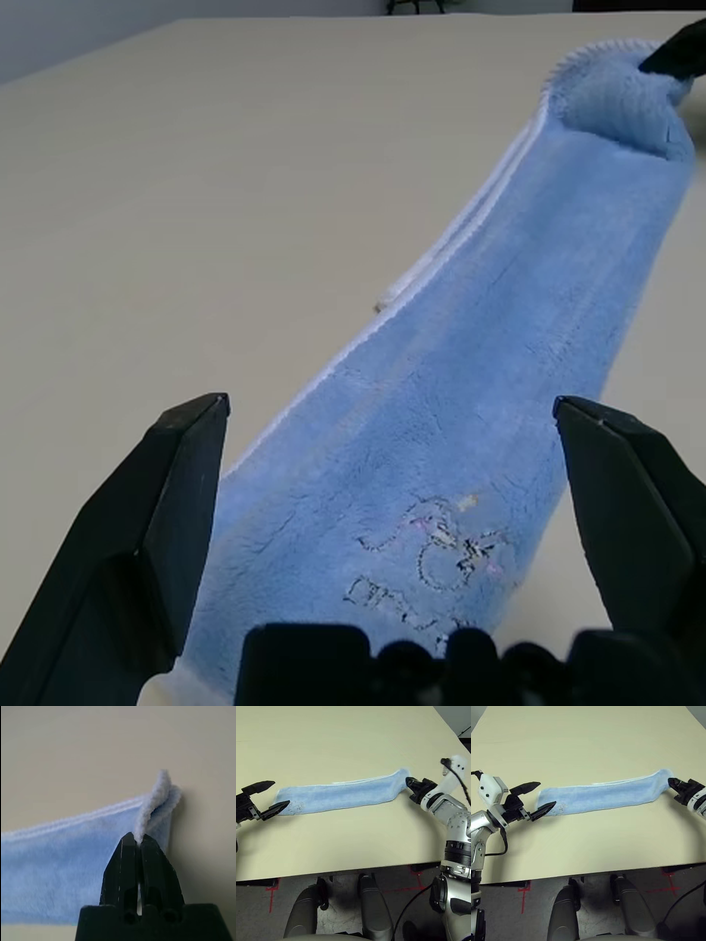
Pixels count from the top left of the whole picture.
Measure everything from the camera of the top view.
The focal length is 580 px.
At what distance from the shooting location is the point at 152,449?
8.8 cm

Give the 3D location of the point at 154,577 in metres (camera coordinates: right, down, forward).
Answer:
(-0.026, 0.029, 0.074)

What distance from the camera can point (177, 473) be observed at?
8.6cm

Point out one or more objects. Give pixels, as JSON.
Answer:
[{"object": "small dark embroidered motif", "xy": [446, 553]}]

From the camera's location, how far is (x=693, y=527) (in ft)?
0.26

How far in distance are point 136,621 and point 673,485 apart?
0.256ft

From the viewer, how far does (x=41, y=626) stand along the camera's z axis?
0.06 m

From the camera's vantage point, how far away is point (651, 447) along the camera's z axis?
9.4 cm

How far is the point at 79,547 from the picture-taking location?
0.07 m

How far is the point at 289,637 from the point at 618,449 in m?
0.06

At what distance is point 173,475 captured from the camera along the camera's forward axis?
8.4 centimetres

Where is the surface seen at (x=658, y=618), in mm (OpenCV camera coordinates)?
(42, 36, 80)

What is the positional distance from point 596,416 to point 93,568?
8.6cm

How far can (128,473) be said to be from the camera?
8.3cm
